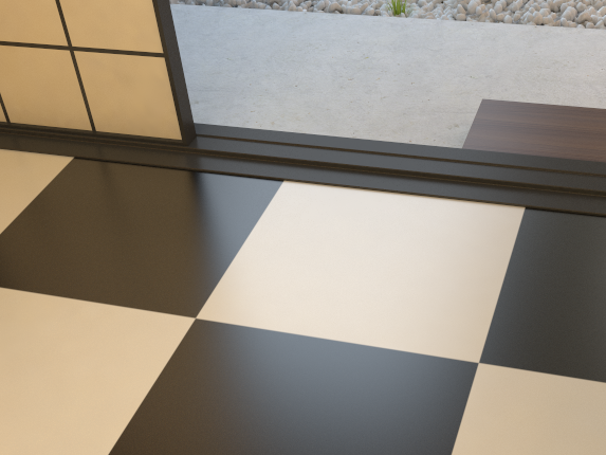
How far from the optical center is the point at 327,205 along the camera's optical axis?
8.18ft

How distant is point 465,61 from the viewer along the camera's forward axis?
339cm

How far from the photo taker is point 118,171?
274 cm

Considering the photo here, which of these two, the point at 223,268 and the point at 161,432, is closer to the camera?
the point at 161,432

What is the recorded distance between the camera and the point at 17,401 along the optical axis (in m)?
2.00

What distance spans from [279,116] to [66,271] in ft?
3.54

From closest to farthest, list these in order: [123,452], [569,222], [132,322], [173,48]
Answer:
1. [123,452]
2. [132,322]
3. [569,222]
4. [173,48]

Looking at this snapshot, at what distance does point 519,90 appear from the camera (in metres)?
3.18

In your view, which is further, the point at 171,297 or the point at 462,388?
the point at 171,297

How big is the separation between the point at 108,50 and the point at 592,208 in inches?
54.7

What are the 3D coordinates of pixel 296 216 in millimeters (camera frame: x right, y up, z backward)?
(-16, 27, -2467)

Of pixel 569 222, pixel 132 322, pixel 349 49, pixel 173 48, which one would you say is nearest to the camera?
pixel 132 322

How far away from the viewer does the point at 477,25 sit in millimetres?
3621

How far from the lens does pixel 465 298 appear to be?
2125 mm

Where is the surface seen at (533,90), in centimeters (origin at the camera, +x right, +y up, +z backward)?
(77, 45, -317)

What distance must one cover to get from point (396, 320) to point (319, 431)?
1.20ft

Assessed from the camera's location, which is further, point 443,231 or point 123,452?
point 443,231

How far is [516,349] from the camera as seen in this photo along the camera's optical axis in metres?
1.97

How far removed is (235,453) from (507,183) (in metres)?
1.09

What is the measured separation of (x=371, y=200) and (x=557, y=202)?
0.48 meters

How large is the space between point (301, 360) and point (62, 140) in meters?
1.27

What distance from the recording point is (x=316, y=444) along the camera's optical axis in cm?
181

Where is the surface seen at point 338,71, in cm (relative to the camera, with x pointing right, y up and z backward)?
(13, 55, -342)
